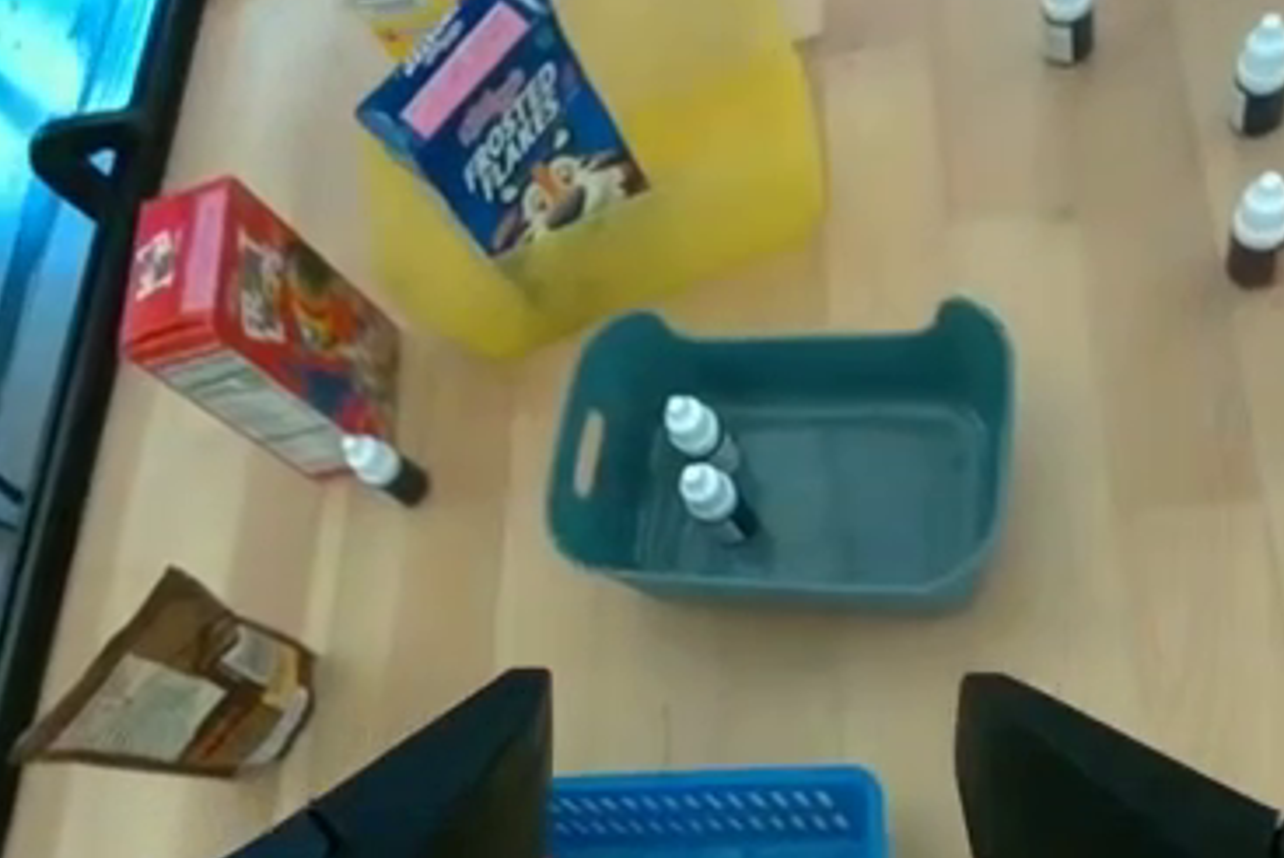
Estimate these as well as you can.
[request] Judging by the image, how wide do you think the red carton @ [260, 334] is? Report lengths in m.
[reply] 0.082 metres.
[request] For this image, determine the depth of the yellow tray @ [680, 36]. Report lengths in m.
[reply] 0.507 metres.
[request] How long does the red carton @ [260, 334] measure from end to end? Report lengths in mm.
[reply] 116 millimetres.
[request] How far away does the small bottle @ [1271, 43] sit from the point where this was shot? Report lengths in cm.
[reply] 38.4 centimetres.
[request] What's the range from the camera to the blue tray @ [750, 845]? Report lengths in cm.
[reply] 37.9 centimetres.
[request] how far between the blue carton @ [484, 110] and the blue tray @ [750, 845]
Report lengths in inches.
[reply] 10.8 inches.
